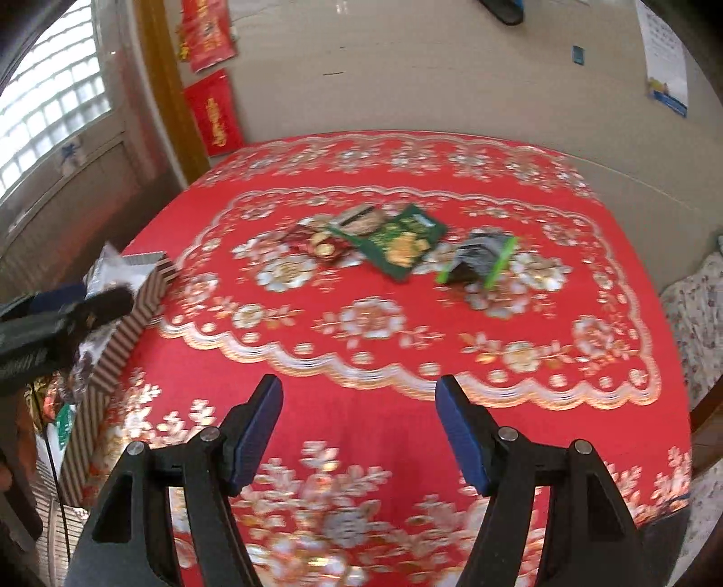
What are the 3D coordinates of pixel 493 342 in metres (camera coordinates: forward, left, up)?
(0.194, -0.103, -0.029)

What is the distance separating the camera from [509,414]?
0.158 metres

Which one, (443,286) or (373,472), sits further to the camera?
(443,286)

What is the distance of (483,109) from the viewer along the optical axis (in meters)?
0.449

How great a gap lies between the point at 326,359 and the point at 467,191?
290 mm

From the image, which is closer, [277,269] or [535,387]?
[535,387]

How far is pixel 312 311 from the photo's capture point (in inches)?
9.26

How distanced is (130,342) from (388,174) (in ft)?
1.339

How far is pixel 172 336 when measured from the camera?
235 millimetres

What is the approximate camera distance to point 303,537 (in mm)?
123

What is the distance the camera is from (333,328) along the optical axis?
0.222 m

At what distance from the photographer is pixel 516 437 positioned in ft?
0.224

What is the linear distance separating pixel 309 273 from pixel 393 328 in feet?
0.335

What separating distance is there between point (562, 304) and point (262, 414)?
0.824ft

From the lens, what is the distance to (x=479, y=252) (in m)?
0.209

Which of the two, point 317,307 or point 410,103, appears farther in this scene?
point 410,103

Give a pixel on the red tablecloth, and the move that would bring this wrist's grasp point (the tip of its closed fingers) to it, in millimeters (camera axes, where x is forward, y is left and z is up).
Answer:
(362, 343), offset (80, -2, 7)

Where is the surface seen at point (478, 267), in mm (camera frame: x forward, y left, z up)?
(204, -95, 29)
